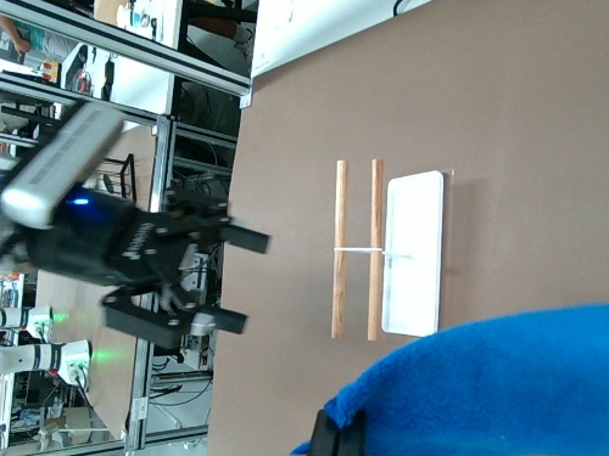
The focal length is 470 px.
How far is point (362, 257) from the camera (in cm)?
80.6
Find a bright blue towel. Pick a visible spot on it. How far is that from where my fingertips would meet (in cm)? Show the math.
Where the fingertips would meet: pixel (344, 439), depth ≈ 16.4 cm
Bright blue towel: pixel (596, 381), depth ≈ 20.0 cm
Ahead = object depth − fingertip depth = 20.0 − 16.4 = 3.6 cm
Right of the fingertips ≈ 10.5 cm
Down from the fingertips ≈ -1.1 cm
Straight-line distance = √(ahead² + right² + down²) = √(3.6² + 10.5² + (-1.1)²) = 11.2 cm
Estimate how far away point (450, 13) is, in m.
0.70
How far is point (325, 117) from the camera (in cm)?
91.9
